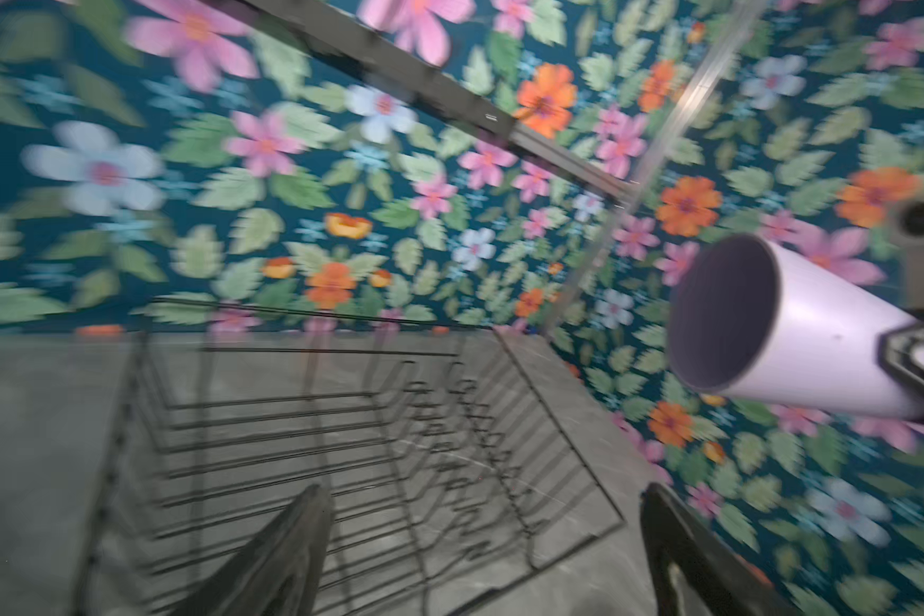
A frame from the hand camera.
How much left-right adjustment before the fingers are lined up with the lilac tumbler? Use a full sentence. -> Relative to the jaws, the side-to-side position of the lilac tumbler is 14.1 centimetres to the right.
Approach-axis distance from fingertips to the lilac tumbler, please. Use a full sentence. -> The axial distance from the jaws to the lilac tumbler is 8.5 centimetres.
